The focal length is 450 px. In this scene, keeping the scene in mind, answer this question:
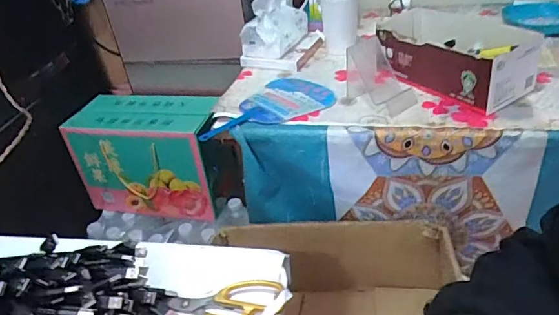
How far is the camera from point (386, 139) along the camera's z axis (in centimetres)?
71.8

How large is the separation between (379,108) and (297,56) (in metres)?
0.257

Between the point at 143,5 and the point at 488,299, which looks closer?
the point at 488,299

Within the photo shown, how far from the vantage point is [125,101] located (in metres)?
1.051

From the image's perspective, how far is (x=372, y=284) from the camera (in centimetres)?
87.3

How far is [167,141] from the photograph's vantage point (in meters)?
0.932

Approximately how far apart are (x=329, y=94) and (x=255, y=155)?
176 mm

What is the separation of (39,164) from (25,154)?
3.7 centimetres

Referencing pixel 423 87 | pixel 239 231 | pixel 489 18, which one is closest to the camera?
pixel 423 87

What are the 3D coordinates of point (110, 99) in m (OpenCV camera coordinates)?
(-0.395, -0.137, 1.064)

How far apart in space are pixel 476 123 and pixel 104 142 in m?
0.729

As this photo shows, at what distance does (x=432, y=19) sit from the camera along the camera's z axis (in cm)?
93.2

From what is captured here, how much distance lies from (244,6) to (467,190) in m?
0.564

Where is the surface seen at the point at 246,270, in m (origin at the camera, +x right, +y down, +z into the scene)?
(-0.038, 0.133, 0.535)

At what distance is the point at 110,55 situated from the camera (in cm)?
105.8

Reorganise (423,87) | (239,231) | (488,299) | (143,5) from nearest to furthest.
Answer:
(488,299), (423,87), (239,231), (143,5)

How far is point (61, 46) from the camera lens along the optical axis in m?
1.001

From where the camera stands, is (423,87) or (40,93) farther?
(40,93)

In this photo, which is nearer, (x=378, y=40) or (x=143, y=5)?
(x=378, y=40)

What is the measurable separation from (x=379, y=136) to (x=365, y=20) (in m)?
0.531

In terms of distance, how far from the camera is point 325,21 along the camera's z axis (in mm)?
1004

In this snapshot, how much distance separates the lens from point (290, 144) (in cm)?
76.2

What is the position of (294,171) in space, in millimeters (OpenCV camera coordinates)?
(27, 24, 796)
